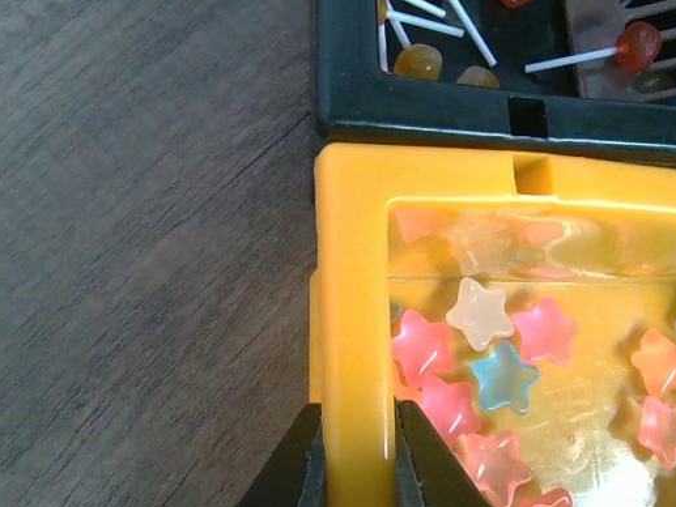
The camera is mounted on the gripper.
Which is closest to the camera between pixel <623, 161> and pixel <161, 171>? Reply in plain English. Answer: That would be pixel <623, 161>.
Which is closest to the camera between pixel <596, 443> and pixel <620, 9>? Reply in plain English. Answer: That would be pixel <596, 443>.
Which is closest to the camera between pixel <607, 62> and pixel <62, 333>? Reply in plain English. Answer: That would be pixel <62, 333>.
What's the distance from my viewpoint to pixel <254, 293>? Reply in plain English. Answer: 14.8 centimeters or so.
